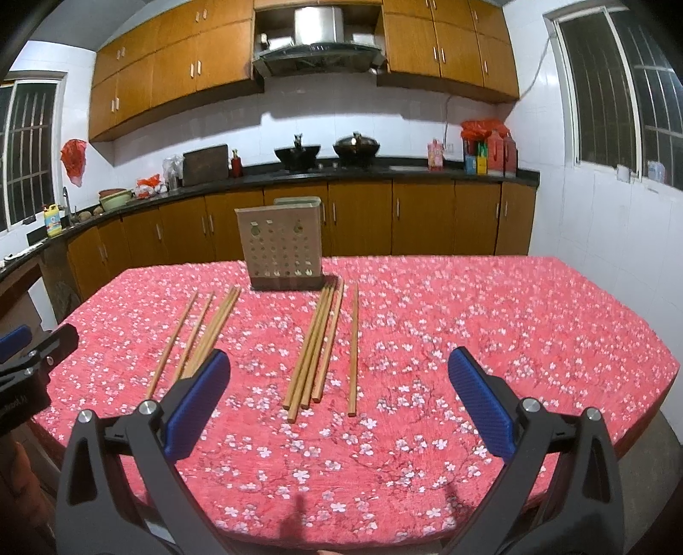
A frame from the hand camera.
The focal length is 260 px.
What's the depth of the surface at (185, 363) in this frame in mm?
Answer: 272
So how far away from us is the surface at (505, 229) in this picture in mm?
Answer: 1621
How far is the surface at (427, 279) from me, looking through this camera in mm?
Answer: 467
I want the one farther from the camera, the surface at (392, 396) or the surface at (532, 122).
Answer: surface at (532, 122)
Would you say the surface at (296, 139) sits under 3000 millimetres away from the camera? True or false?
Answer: True
